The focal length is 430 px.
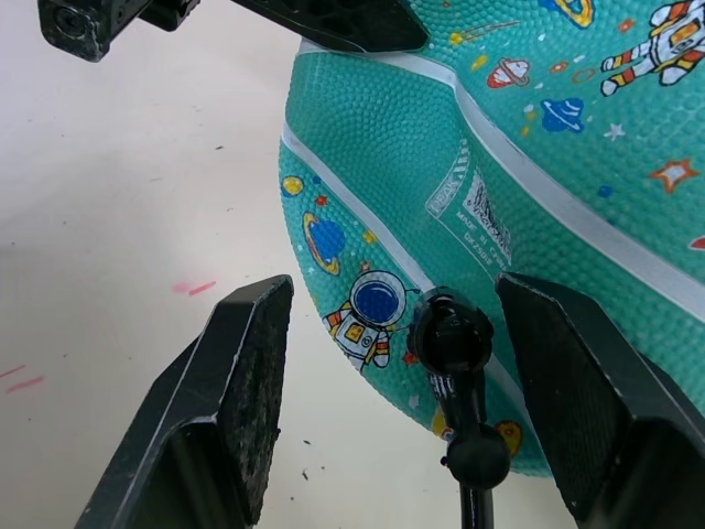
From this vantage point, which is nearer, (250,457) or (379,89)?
(250,457)

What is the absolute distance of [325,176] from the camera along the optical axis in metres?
0.162

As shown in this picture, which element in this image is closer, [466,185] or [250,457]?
[250,457]

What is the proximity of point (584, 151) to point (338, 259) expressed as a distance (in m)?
0.085

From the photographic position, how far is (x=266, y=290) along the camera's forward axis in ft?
0.286

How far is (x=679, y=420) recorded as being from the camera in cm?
5.8

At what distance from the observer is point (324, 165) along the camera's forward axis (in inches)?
6.39

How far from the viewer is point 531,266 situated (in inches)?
3.96

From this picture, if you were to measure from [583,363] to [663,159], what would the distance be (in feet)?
0.145

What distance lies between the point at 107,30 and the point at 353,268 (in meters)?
0.098

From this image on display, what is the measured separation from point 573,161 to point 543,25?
0.168 feet

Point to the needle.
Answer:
(453, 343)

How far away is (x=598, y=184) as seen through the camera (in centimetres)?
8.6

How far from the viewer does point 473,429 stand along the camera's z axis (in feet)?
0.322

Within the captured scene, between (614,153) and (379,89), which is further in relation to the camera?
(379,89)

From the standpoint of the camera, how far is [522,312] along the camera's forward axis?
3.68 inches

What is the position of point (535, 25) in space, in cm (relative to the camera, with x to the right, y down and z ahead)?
(5.3, -6.6, 11.9)

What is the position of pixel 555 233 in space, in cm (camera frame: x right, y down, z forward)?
(4.5, -0.6, 9.3)
